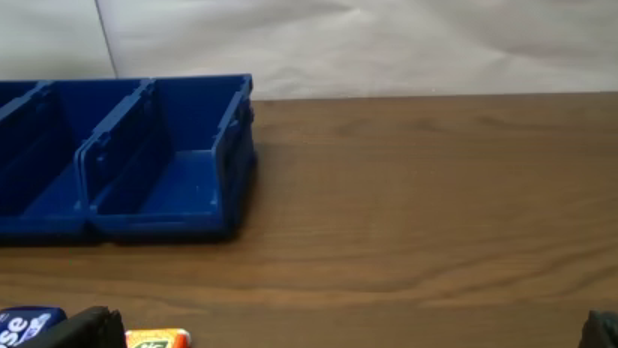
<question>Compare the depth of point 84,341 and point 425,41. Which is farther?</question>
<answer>point 425,41</answer>
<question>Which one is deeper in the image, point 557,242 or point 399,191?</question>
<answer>point 399,191</answer>
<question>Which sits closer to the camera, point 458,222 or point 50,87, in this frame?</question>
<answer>point 458,222</answer>
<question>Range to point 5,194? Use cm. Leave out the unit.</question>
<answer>42.2</answer>
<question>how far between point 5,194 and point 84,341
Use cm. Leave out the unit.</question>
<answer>39.2</answer>
